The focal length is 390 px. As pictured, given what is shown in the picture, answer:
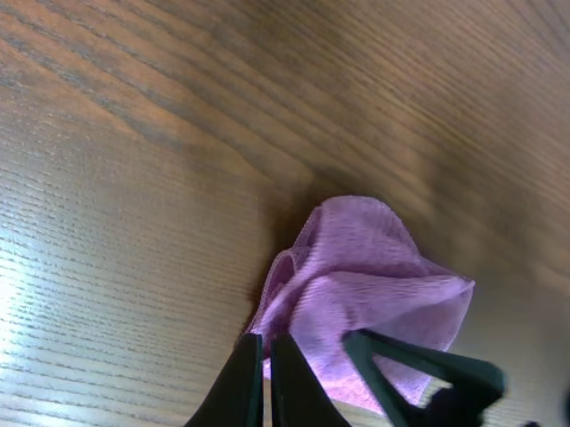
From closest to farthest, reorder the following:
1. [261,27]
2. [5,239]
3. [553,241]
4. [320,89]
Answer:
[5,239]
[261,27]
[320,89]
[553,241]

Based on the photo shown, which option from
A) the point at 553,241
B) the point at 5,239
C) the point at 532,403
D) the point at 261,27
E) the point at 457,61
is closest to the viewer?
the point at 5,239

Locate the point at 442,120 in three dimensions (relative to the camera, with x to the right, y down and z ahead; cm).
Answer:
(11.7, -6.9, 29.4)

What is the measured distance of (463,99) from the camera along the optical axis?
29.9 cm

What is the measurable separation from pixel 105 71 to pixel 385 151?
0.611 feet

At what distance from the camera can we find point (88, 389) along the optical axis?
21.8 centimetres

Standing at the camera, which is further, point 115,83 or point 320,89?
point 320,89

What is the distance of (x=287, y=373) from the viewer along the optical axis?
71mm

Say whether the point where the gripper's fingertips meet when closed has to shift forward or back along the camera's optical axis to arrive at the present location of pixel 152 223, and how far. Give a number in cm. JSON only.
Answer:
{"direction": "forward", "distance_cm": 12.4}

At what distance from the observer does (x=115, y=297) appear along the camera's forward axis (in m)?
0.216

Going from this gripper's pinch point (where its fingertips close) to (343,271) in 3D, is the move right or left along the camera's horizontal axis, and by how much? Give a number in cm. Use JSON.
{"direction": "right", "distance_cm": 4.0}

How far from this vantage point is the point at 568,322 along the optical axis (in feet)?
1.312

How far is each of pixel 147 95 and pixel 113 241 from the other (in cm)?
8.3

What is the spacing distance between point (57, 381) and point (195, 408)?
0.086m

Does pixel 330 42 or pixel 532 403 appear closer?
pixel 330 42

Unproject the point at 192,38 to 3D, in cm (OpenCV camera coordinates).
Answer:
(-5.2, -9.8, 21.2)

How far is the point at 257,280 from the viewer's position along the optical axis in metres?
0.251

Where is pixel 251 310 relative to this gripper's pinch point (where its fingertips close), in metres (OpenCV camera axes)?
(-0.016, 0.030, 0.158)

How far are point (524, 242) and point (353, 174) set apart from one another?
193 millimetres

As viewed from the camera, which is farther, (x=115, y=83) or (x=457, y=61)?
(x=457, y=61)

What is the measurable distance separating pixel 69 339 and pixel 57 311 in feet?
0.060

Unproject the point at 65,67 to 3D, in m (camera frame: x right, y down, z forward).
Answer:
(-0.112, -0.075, 0.189)

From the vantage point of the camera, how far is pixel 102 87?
0.197 meters

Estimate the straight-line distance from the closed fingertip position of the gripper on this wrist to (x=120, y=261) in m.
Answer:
0.148

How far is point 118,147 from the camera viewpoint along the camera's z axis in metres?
0.205

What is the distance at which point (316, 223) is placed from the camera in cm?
23.6

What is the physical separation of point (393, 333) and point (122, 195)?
17.4 centimetres
